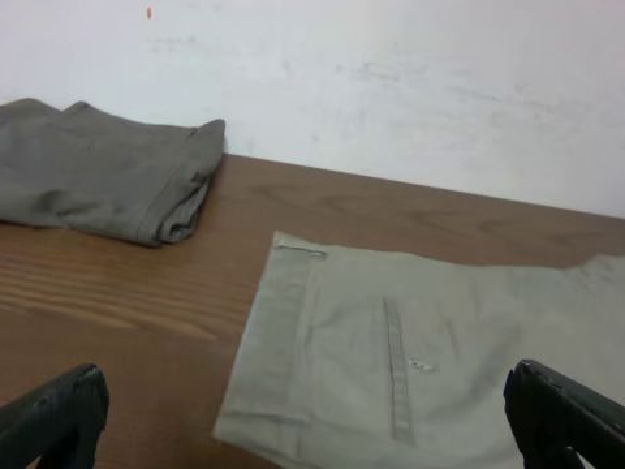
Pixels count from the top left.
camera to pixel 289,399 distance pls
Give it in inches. About 11.0 inches from the camera.
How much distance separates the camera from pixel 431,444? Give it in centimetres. Somewhere near 27.0 centimetres.
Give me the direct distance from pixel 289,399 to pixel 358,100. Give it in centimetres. Estimated: 40.4 centimetres.
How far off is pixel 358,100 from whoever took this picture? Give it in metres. It's about 0.556 metres away.
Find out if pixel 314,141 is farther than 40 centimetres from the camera Yes
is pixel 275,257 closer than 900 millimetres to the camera Yes
